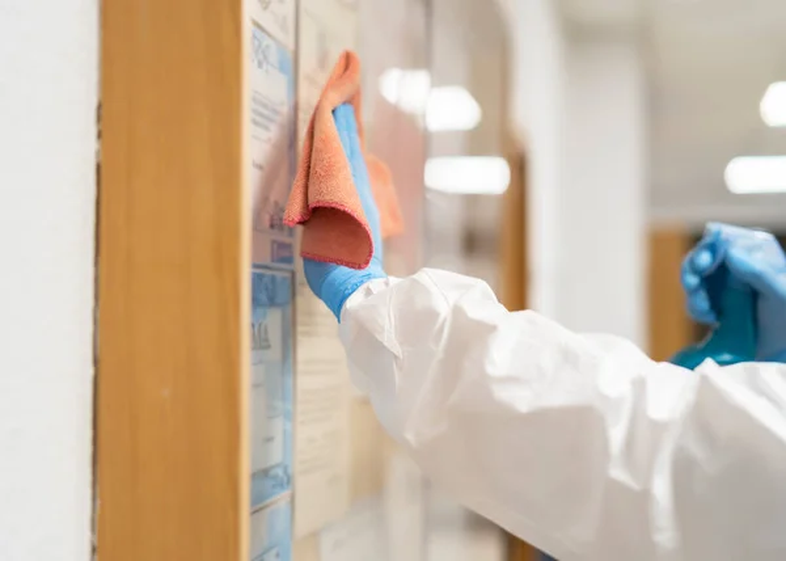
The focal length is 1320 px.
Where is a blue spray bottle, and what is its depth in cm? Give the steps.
Pixel: (729, 323)
Endpoints: (718, 248), (718, 363)
Size in the image = 363 − 248 = 115 px
Real size ≈ 12.9 cm
Depth = focal length × real size / size in the image = 1320 × 12.9 / 115 = 148.1 cm
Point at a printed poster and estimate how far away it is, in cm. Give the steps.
Pixel: (273, 150)
Endpoints: (267, 34), (273, 262)
Size in the image = √((273 − 267)² + (262 − 34)²) = 228 px
Real size ≈ 19.9 cm
Depth = focal length × real size / size in the image = 1320 × 19.9 / 228 = 115.2 cm
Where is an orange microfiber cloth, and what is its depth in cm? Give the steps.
Pixel: (337, 185)
Endpoints: (339, 264), (342, 54)
Size in the image = √((342 − 339)² + (264 − 54)²) = 210 px
Real size ≈ 17.4 cm
Depth = focal length × real size / size in the image = 1320 × 17.4 / 210 = 109.4 cm
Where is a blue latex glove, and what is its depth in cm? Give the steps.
Pixel: (337, 274)
Endpoints: (339, 319), (353, 109)
Size in the image = √((353 − 339)² + (319 − 109)²) = 210 px
Real size ≈ 17.7 cm
Depth = focal length × real size / size in the image = 1320 × 17.7 / 210 = 111.3 cm
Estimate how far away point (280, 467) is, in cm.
119.2
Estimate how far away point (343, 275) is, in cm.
110.0
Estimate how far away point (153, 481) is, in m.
1.06
